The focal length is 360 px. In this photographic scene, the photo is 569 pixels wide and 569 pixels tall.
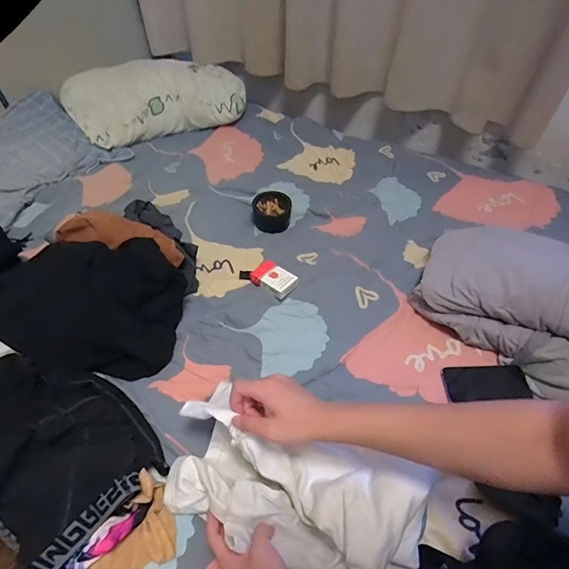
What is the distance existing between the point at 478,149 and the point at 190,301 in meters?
1.04

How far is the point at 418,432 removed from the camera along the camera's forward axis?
1.333 ft

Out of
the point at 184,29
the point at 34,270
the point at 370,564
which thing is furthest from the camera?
the point at 184,29

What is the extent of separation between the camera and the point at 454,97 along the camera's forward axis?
94.3cm

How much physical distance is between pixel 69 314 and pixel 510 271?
796 mm

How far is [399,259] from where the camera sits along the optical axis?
0.86 m

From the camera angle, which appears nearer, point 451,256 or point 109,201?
point 451,256

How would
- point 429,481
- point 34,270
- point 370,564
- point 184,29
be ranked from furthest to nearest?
point 184,29, point 34,270, point 429,481, point 370,564

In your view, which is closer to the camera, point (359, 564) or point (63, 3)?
point (359, 564)

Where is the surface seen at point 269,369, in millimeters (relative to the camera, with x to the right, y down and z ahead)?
(-28, 157, 667)

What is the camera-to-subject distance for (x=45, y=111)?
1.09m

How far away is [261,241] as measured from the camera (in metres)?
0.92

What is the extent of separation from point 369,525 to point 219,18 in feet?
4.89

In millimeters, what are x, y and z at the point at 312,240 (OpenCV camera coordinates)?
(69, -108, 891)

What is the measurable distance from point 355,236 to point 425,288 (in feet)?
0.80

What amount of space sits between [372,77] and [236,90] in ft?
1.45

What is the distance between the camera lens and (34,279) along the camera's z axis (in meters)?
0.65

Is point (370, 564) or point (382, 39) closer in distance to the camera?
point (370, 564)

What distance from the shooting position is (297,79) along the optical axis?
125.0cm

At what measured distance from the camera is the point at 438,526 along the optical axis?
1.717 feet

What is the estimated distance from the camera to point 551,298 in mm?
644

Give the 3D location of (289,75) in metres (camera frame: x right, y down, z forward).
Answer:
(0.019, -0.724, 1.253)

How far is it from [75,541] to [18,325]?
34.9 centimetres
